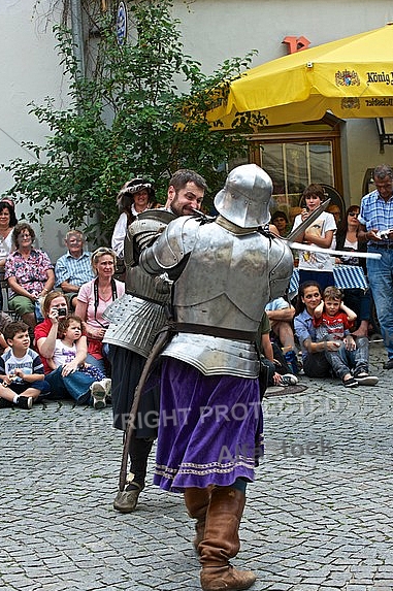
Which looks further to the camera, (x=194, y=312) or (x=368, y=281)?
(x=368, y=281)

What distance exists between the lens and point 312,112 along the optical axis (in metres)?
18.4

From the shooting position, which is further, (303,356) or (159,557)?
(303,356)

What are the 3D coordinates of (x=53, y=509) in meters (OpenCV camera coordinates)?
(-0.77, 1.14, 9.54)

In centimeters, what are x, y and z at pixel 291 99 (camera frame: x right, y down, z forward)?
(84, -174, 1580)

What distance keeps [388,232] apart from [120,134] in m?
3.22

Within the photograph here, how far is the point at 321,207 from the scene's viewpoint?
7.57 meters

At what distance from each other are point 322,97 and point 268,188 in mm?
11184

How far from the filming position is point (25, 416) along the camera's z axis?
1373cm

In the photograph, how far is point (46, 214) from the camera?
1873 cm

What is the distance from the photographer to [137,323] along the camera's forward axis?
889 centimetres

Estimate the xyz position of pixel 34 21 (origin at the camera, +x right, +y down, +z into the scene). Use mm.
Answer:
(-1758, -2979, 19337)

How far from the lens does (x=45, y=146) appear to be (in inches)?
735

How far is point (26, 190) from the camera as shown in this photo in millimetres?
17924

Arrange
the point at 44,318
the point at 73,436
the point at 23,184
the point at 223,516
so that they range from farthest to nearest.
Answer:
the point at 23,184 > the point at 44,318 > the point at 73,436 > the point at 223,516

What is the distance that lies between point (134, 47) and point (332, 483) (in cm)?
905

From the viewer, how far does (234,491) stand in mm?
7245

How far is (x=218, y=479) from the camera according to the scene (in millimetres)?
7144

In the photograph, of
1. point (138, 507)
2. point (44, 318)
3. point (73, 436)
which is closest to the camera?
point (138, 507)

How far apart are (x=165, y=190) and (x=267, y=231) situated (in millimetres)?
10116

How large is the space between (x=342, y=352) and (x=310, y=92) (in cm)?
230

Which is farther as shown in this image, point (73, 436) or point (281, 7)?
point (281, 7)

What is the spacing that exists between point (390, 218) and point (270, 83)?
1.64m
